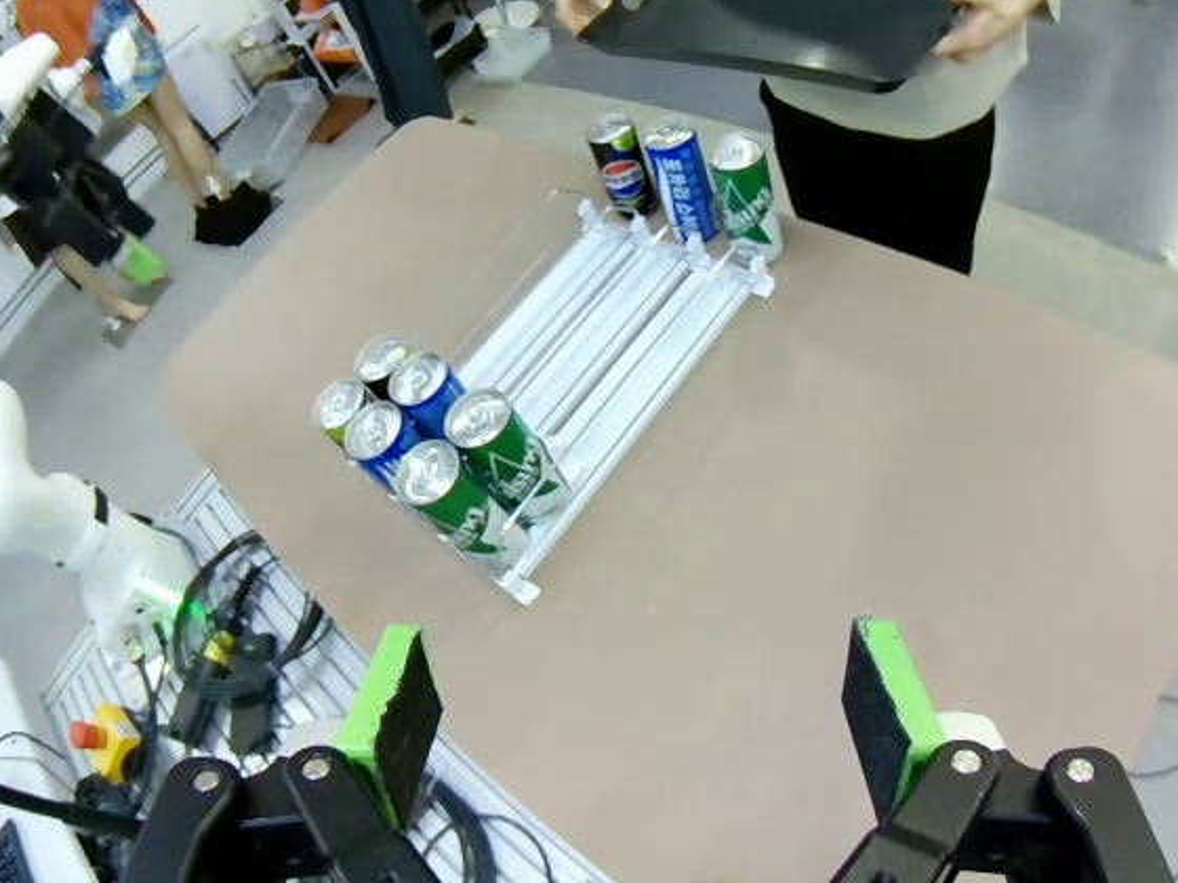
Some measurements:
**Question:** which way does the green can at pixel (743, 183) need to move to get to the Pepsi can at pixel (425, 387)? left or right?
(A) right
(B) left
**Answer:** (B) left

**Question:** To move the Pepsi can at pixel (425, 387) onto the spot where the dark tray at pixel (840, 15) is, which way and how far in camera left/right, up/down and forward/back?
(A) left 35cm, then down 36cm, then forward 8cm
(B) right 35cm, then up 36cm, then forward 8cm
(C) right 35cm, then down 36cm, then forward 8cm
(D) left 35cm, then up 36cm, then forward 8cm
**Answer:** (B) right 35cm, then up 36cm, then forward 8cm

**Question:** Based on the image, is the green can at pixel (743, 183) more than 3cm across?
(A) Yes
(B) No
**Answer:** (A) Yes

